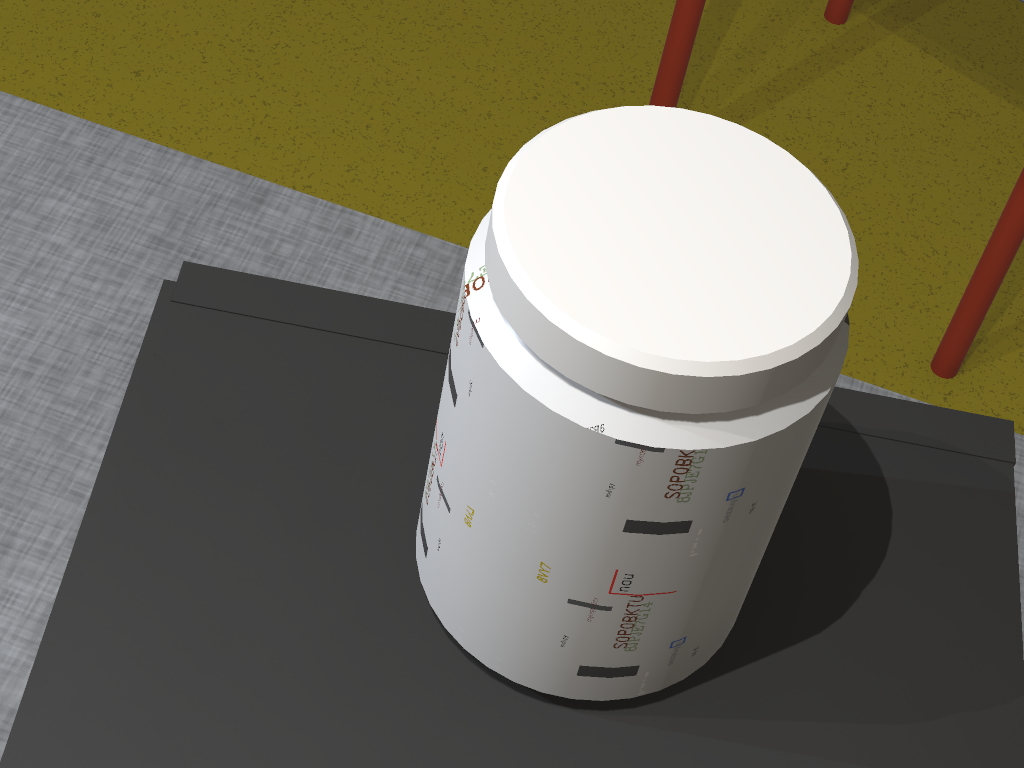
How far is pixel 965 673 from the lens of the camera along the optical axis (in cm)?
47.2

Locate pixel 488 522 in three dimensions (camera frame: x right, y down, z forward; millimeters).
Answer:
(-5, 29, 412)

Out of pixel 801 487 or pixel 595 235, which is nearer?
pixel 595 235

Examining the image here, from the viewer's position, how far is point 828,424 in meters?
0.516

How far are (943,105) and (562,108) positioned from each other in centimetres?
44.6

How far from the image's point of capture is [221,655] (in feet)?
1.461

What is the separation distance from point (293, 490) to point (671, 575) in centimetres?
11.2

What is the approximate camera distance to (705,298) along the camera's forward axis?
1.221 ft

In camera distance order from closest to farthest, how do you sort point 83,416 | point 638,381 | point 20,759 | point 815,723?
point 638,381
point 20,759
point 815,723
point 83,416

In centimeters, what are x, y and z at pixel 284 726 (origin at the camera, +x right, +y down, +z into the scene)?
(-5.1, 7.6, 43.6)

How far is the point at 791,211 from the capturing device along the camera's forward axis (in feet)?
1.283

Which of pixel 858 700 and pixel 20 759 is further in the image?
pixel 858 700

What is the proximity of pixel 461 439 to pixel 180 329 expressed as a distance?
125 millimetres

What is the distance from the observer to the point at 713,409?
37.0 cm

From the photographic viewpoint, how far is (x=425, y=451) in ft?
1.612

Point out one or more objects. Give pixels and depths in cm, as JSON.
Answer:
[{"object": "jar", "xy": [629, 396], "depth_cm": 36.8}]

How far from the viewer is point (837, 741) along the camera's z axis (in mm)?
454

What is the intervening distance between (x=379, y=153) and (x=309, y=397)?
61.55 inches
